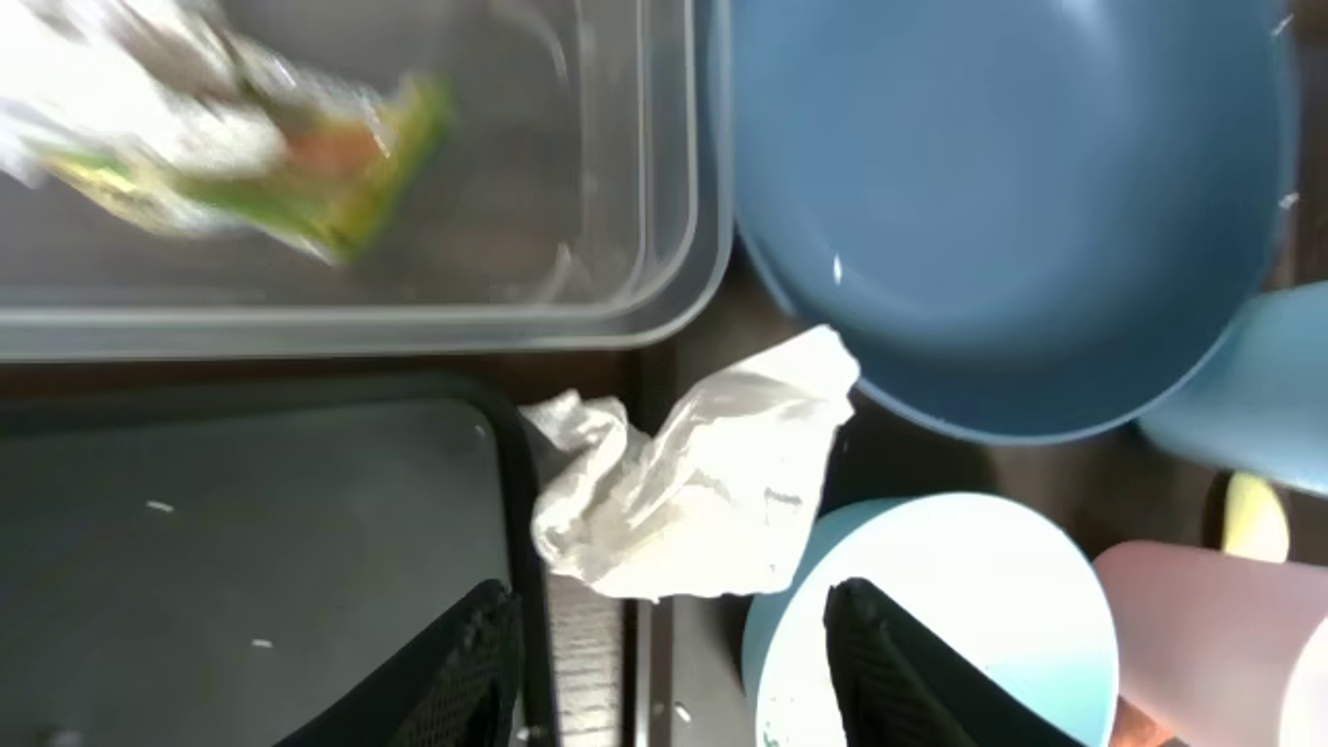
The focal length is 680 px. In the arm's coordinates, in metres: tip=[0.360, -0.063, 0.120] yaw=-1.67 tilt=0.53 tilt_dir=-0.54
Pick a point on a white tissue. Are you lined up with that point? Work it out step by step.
White tissue: at (675, 515)
Where the gripper would land: (595, 523)
Offset right in the image: about 0.016 m
Offset up in the image: about 0.005 m
Image right, in the arm's axes = (cos(yaw), sin(yaw)) = (cos(-1.67), sin(-1.67)) = (-0.099, -0.995)
Image up, in the arm's axes = (-sin(yaw), cos(yaw)) = (0.995, -0.099)
Move = offset right * image right + offset up * image up = 0.016 * (-0.099, -0.995) + 0.005 * (0.995, -0.099) = (0.003, -0.016) m
Goal = tip + move = (0.360, -0.063) + (0.003, -0.016) = (0.363, -0.079) m
Length of the move = sqrt(0.003^2 + (-0.016)^2) = 0.016 m
Lined up (within 0.02 m)? 0.016 < 0.02, so yes
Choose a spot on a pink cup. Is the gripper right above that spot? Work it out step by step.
Pink cup: at (1219, 615)
Where the gripper would land: (595, 523)
Offset right in the image: about 0.192 m
Offset up in the image: about -0.035 m
Image right, in the arm's axes = (cos(yaw), sin(yaw)) = (cos(-1.67), sin(-1.67)) = (-0.099, -0.995)
Image up, in the arm's axes = (-sin(yaw), cos(yaw)) = (0.995, -0.099)
Move = offset right * image right + offset up * image up = 0.192 * (-0.099, -0.995) + (-0.035) * (0.995, -0.099) = (-0.054, -0.188) m
Goal = tip + move = (0.360, -0.063) + (-0.054, -0.188) = (0.306, -0.251) m
Length of the move = sqrt((-0.054)^2 + (-0.188)^2) = 0.196 m
Lined up (within 0.02 m)? 0.196 >= 0.02, so no
